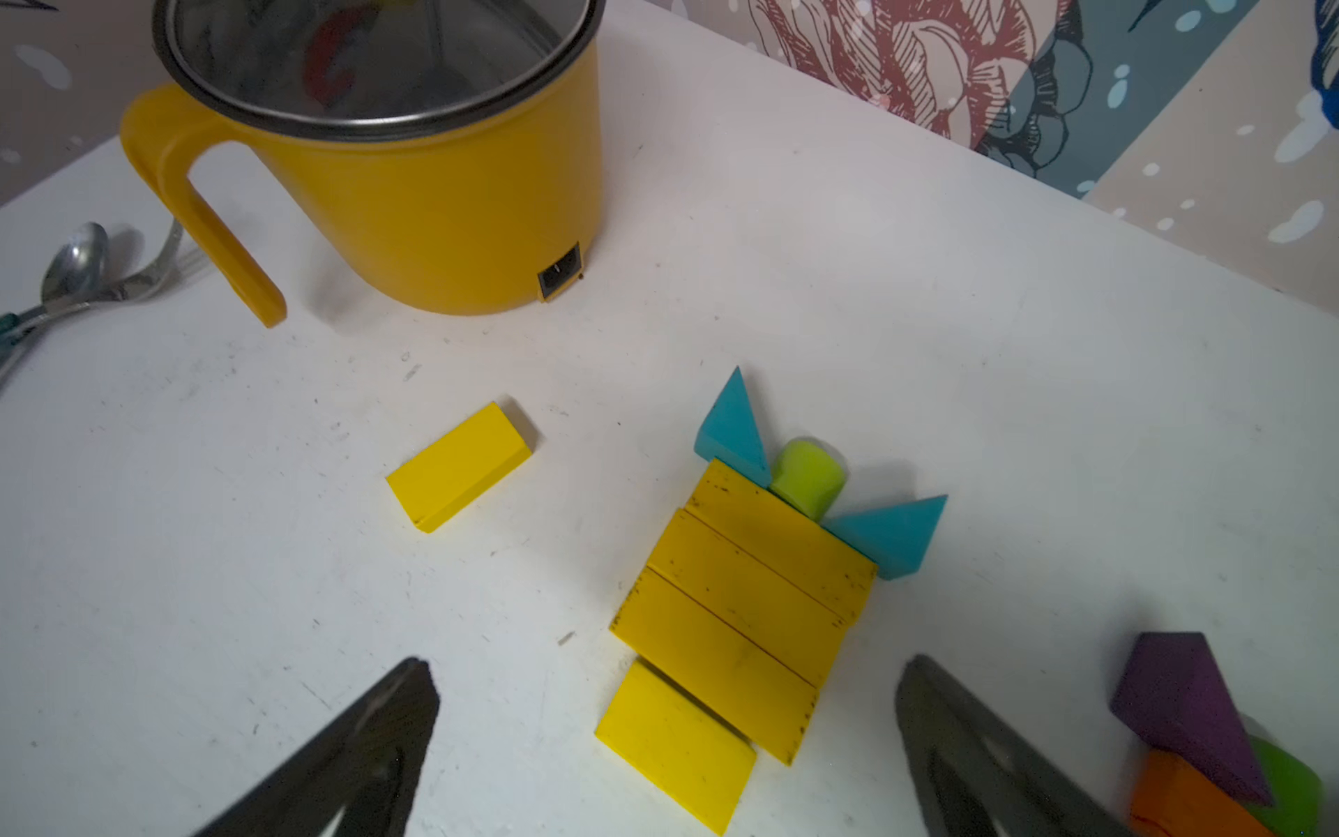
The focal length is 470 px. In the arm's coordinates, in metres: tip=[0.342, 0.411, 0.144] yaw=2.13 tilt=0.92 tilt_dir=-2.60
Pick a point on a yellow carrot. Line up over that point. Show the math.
Yellow carrot: pixel (746, 580)
Going straight down, the gripper lands at: (660, 673)
Error right in the picture ≈ 0.039 m
Error up in the picture ≈ 0.036 m
Picture right, in the arm's axes = (cos(yaw), sin(yaw)) = (cos(2.13), sin(2.13)) = (-0.531, 0.848)
Picture up, in the arm's axes = (-sin(yaw), cos(yaw)) = (-0.848, -0.531)
Move = error right × picture right + error up × picture up = 0.039 × (-0.531, 0.848) + 0.036 × (-0.848, -0.531) = (-0.051, 0.014) m
New position = tip + move = (0.342, 0.411) + (-0.051, 0.014) = (0.291, 0.425) m
Distance to move = √((-0.051)² + 0.014²) = 0.053 m
Lined up before moving (within 0.02 m)? 0.053 ≥ 0.02, so no
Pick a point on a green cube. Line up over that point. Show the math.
Green cube: pixel (805, 478)
Going straight down, the gripper lands at: (660, 673)
Error right in the picture ≈ 0.071 m
Error up in the picture ≈ 0.080 m
Picture right, in the arm's axes = (cos(yaw), sin(yaw)) = (cos(2.13), sin(2.13)) = (-0.531, 0.848)
Picture up, in the arm's axes = (-sin(yaw), cos(yaw)) = (-0.848, -0.531)
Move = error right × picture right + error up × picture up = 0.071 × (-0.531, 0.848) + 0.080 × (-0.848, -0.531) = (-0.106, 0.018) m
New position = tip + move = (0.342, 0.411) + (-0.106, 0.018) = (0.236, 0.429) m
Distance to move = √((-0.106)² + 0.018²) = 0.108 m
Lined up before moving (within 0.02 m)? 0.108 ≥ 0.02, so no
